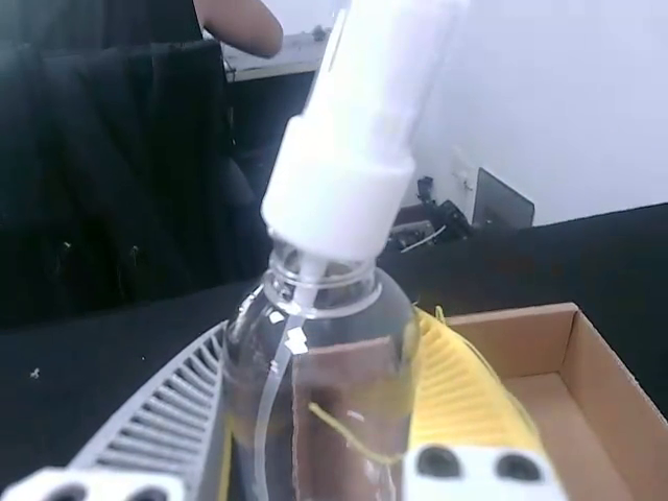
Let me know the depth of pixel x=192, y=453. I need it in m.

0.085 meters

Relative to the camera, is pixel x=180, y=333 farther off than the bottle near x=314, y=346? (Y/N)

Y

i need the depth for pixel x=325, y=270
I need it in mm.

89 millimeters

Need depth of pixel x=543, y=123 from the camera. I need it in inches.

45.4 inches

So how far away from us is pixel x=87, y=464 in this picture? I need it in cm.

7.6 centimeters

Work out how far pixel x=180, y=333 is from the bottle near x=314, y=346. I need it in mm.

325 millimeters

